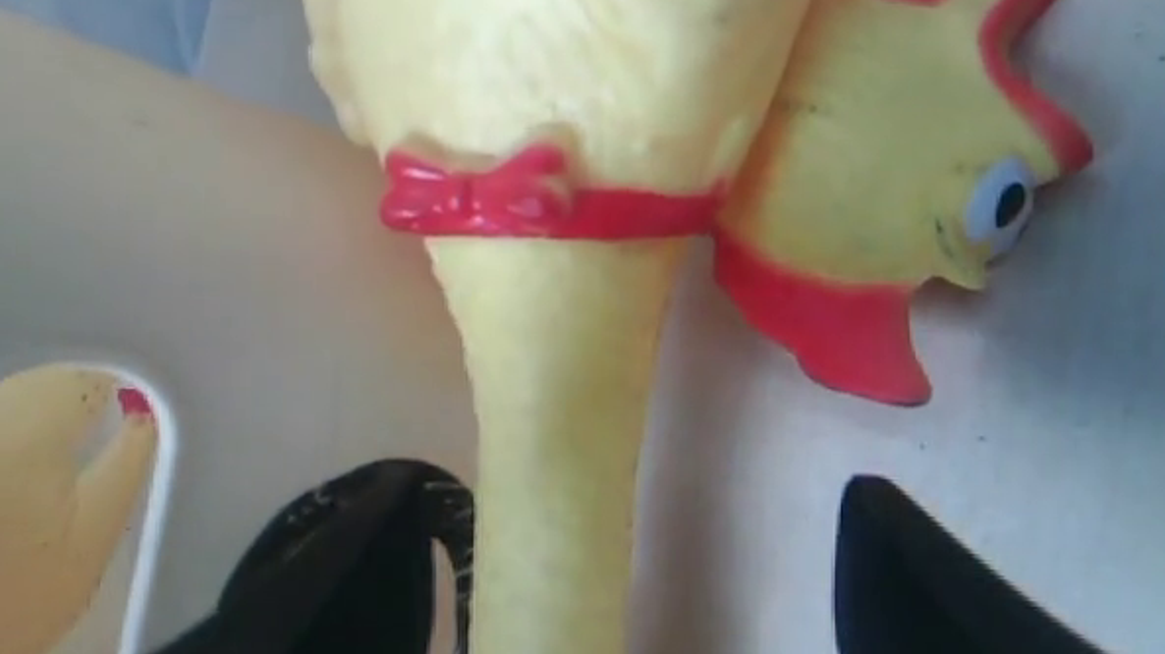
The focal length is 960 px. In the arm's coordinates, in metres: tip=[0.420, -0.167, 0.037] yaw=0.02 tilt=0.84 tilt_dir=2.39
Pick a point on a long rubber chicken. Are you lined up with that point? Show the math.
Long rubber chicken: at (553, 38)
Going straight down, the gripper lands at: (857, 522)
Error right in the image ≈ -0.005 m
Error up in the image ≈ 0.063 m
Image right, in the arm's axes = (cos(yaw), sin(yaw)) = (cos(0.02), sin(0.02)) = (1.000, 0.020)
Image up, in the arm's axes = (-sin(yaw), cos(yaw)) = (-0.020, 1.000)
Move = error right × image right + error up × image up = -0.005 × (1.000, 0.020) + 0.063 × (-0.020, 1.000) = (-0.006, 0.063) m
New position = tip + move = (0.420, -0.167) + (-0.006, 0.063) = (0.414, -0.104) m
Length of the move = √((-0.006)² + 0.063²) = 0.063 m
Lined up (within 0.02 m)? 0.063 ≥ 0.02, so no
